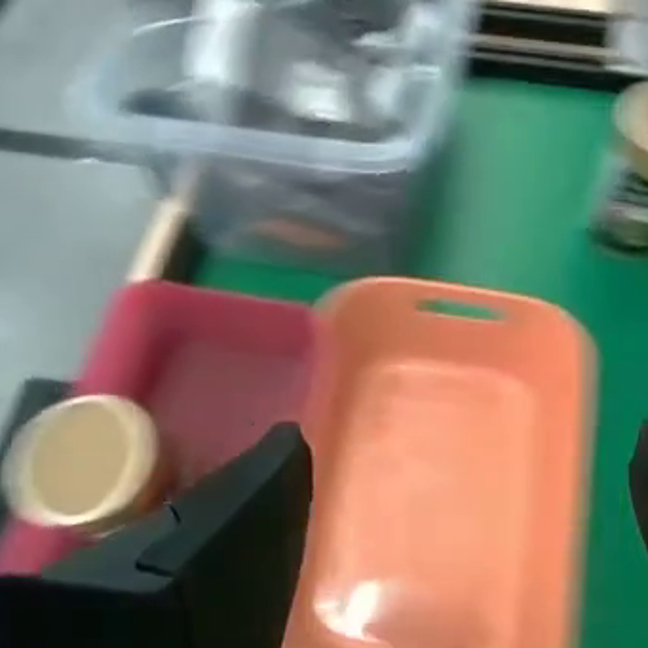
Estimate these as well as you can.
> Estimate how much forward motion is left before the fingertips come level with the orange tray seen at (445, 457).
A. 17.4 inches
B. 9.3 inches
B
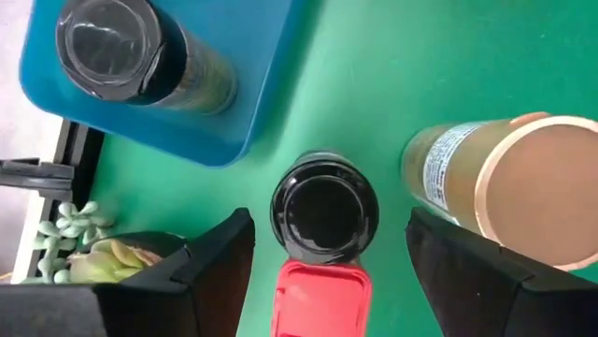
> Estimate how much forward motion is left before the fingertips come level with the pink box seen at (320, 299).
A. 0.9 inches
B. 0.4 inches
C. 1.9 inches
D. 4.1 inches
A
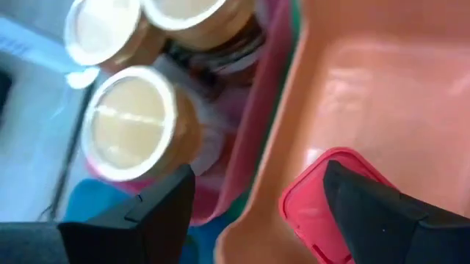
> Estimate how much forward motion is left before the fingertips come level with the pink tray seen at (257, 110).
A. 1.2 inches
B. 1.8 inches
B
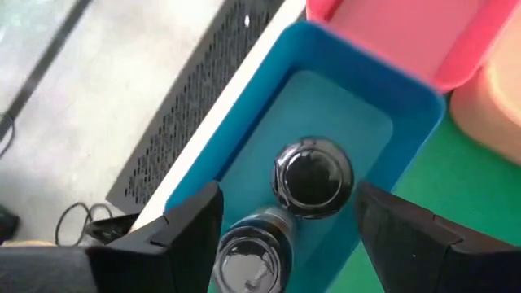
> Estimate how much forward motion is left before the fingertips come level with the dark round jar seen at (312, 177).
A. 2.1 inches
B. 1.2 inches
B
